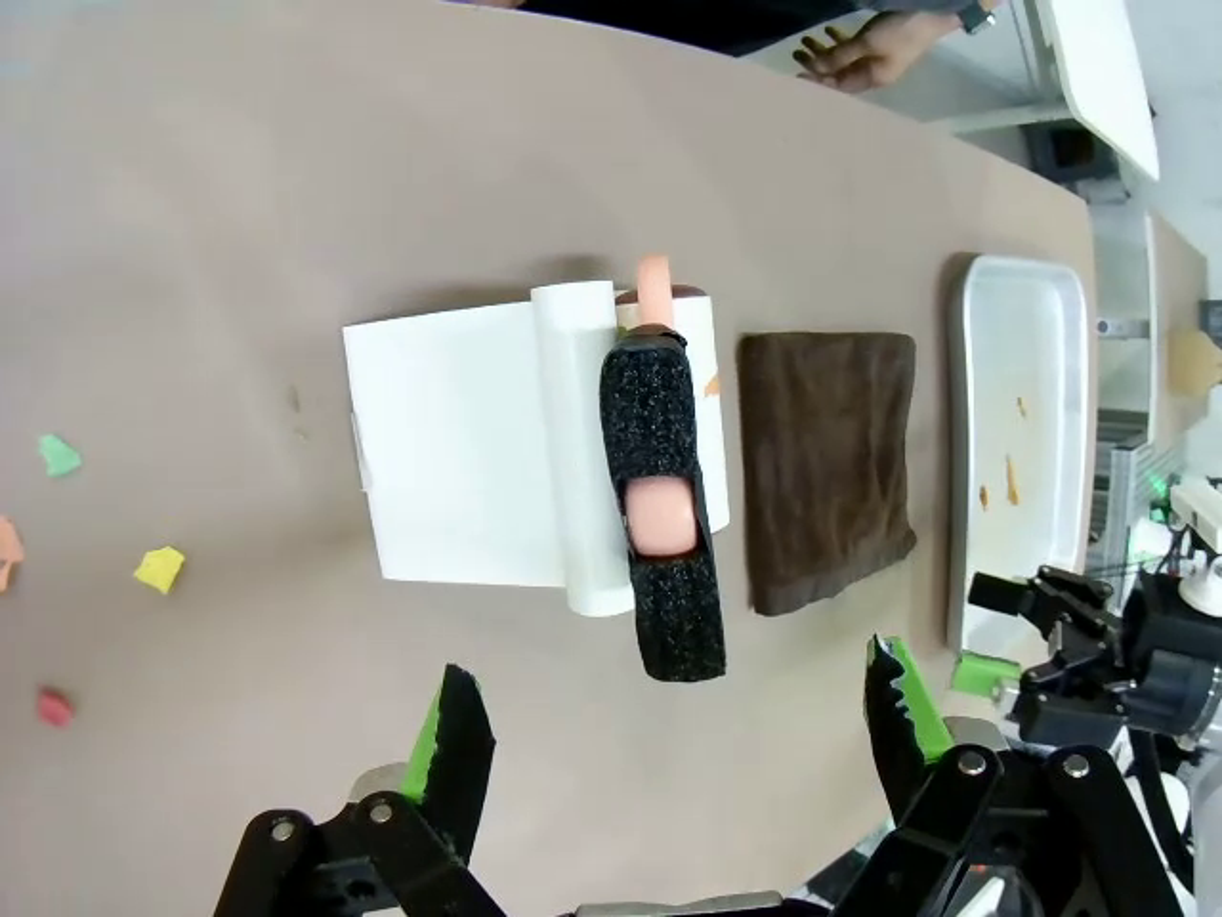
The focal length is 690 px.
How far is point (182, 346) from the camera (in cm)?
21.3
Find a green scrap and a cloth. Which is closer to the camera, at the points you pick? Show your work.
Green scrap: pixel (978, 673), depth ≈ 32.0 cm
Cloth: pixel (825, 400), depth ≈ 40.1 cm
Compare the depths: 32.0 < 40.1
Closer: green scrap
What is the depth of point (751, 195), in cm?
35.8
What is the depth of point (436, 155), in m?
0.257
